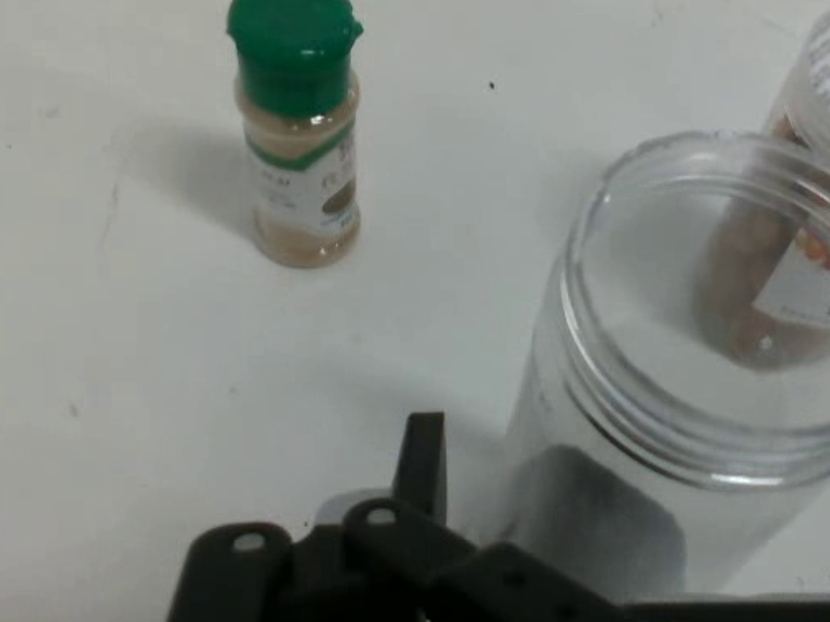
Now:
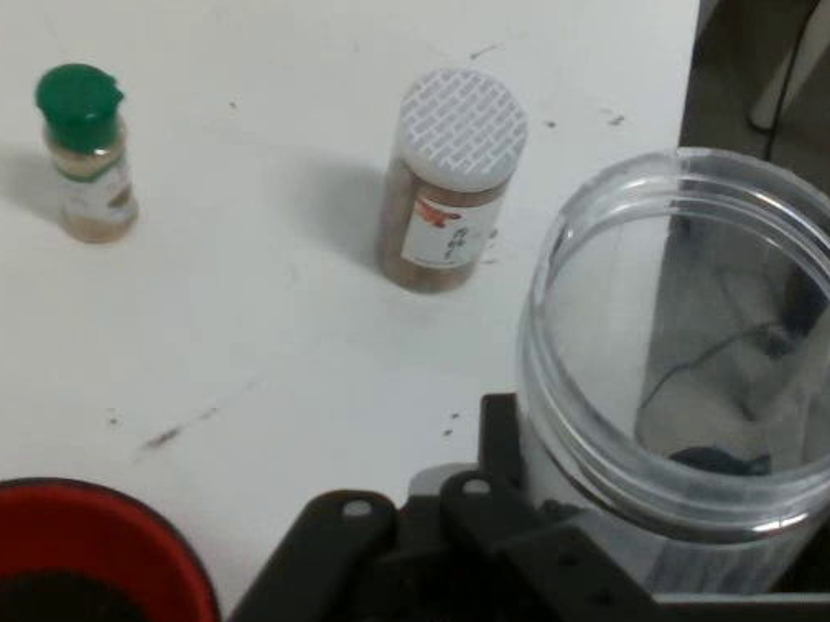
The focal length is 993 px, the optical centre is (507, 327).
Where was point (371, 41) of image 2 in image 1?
[679, 10]
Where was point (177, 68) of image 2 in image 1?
[418, 36]
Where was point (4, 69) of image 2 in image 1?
[191, 28]
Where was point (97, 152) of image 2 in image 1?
[314, 120]
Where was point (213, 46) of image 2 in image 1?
[466, 10]
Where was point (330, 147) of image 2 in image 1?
[623, 148]
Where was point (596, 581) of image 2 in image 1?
on the gripper
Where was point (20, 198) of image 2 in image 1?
[197, 198]
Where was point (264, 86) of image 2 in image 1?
[533, 63]
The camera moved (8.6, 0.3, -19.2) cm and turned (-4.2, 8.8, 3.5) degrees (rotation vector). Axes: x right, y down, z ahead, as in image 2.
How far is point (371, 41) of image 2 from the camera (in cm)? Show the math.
Same point in image 1: (679, 10)
Lens distortion: small
Corrected for the turn = (679, 10) rotated by (4.2, -8.8, -3.5) degrees = (505, -73)
Shift in x = 505 − 371 = 134 px
Pixels from centre = 505 − 507 = -2 px
Depth = (focal length × move right − pixels from centre × move ahead) / shift = (993 × 8.6 − (-2) × (-19.2)) / 134 = (8539.8 − 38.4) / 134 = 8501.4 / 134 = 63.4 cm
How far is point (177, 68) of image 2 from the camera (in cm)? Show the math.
Same point in image 1: (418, 36)
Lens distortion: small
Corrected for the turn = (418, 36) rotated by (4.2, -8.8, -3.5) degrees = (236, -43)
Shift in y = -43 − 68 = -111 px
Pixels from centre = -43 − 327 = -370 px
Depth = (focal length × move down − pixels from centre × move ahead) / shift = (993 × 0.3 − (-370) × (-19.2)) / (-111) = (297.9 − 7104) / (-111) = -6806.1 / (-111) = 61.3 cm
